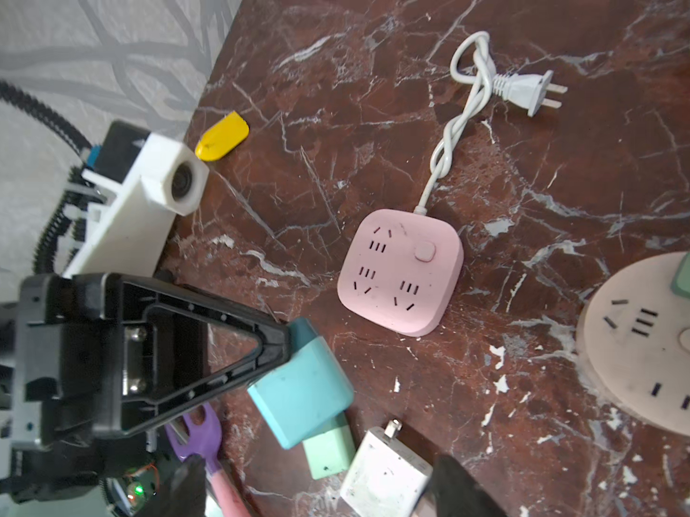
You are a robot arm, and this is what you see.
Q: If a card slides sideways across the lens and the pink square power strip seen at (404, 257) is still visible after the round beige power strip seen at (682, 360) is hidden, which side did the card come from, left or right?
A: Right
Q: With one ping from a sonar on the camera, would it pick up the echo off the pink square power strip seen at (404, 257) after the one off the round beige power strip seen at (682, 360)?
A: Yes
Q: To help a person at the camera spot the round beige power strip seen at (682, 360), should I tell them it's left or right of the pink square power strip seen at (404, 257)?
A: Right
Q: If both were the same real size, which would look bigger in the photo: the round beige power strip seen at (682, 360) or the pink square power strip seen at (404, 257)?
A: The round beige power strip
